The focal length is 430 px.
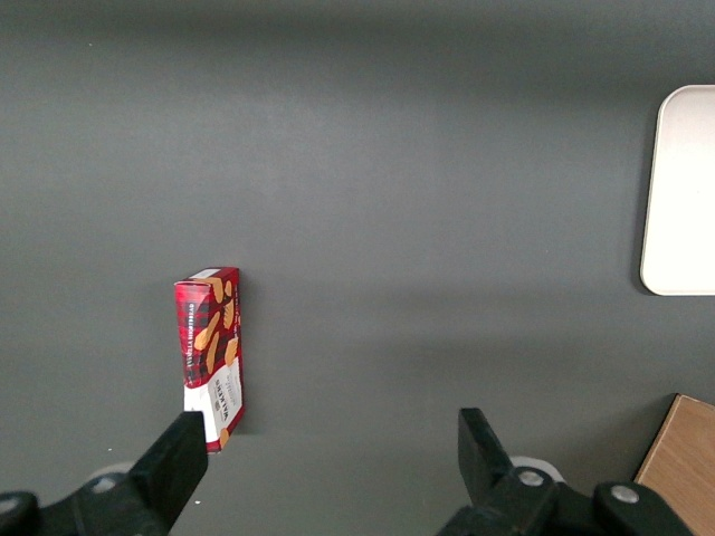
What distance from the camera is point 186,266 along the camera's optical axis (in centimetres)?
54.6

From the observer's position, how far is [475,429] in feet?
0.405

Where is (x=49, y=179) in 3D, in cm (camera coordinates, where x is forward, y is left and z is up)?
(52.6, 38.0, 11.6)

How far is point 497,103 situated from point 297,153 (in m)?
0.248

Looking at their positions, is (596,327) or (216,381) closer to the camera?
(216,381)

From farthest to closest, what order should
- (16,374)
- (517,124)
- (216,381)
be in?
(16,374)
(517,124)
(216,381)

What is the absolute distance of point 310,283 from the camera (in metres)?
0.550

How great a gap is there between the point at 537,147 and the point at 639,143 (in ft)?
0.414

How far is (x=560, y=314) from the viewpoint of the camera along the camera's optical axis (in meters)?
0.560

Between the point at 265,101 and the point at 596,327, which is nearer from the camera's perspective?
the point at 265,101

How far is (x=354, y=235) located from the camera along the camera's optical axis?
541mm

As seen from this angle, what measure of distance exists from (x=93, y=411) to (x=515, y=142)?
64.4cm

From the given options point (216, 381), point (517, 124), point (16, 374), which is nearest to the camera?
point (216, 381)

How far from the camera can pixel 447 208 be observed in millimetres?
537

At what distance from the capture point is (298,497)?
0.595 metres

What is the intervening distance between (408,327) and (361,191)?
0.601 feet

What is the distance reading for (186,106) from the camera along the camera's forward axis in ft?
1.690

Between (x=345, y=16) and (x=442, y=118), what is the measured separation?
0.164 meters

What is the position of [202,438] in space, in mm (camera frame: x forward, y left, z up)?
(137, 50, -52)

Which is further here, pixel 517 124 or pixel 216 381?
pixel 517 124

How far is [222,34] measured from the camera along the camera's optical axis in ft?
1.654

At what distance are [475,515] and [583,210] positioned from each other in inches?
21.29

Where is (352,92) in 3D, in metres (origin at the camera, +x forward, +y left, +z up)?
(0.515, 0.010, 0.217)
